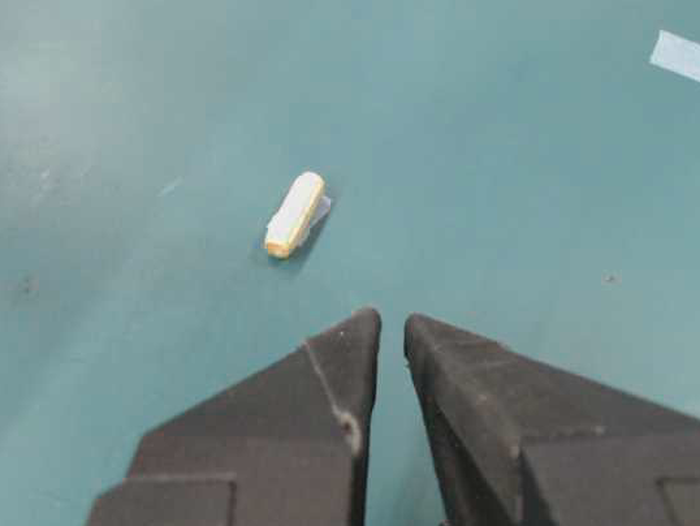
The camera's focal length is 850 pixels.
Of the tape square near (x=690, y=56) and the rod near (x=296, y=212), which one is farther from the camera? the tape square
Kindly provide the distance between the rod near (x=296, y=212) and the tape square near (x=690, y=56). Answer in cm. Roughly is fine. approximately 18 centimeters
